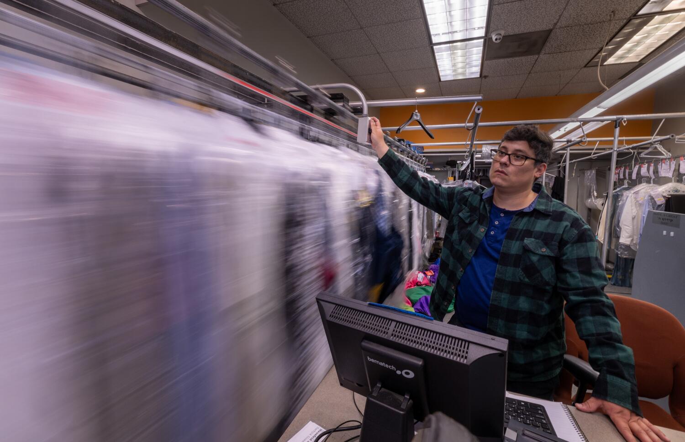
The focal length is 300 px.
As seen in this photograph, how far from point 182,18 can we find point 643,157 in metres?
6.31

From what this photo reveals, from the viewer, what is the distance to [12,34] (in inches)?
25.4

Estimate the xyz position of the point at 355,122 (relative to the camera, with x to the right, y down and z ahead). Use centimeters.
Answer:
(7, -51, 154)

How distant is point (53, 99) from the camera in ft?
1.18

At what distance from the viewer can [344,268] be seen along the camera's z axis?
1.15 meters

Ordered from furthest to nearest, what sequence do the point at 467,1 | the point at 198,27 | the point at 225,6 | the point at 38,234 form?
the point at 467,1, the point at 225,6, the point at 198,27, the point at 38,234

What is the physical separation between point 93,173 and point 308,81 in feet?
10.9

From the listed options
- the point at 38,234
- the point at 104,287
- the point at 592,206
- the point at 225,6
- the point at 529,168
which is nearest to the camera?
the point at 38,234

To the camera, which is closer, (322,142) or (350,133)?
(322,142)

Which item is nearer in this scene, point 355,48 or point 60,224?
point 60,224

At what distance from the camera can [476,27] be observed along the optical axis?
3.04 metres

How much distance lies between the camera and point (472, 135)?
2086mm

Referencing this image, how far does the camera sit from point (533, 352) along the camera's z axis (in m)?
1.13

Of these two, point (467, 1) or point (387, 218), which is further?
point (467, 1)

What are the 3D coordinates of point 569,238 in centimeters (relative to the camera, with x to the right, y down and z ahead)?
(81, 6, 106)

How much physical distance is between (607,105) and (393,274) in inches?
69.4

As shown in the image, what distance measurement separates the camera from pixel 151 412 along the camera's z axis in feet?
1.63

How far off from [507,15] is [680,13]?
159 centimetres

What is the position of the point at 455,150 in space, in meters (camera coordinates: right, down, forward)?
(1.63, -1.01, 4.27)

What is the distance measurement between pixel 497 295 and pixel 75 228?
123cm

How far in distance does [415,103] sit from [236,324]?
1183 millimetres

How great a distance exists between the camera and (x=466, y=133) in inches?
224

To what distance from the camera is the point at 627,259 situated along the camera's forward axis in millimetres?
4098
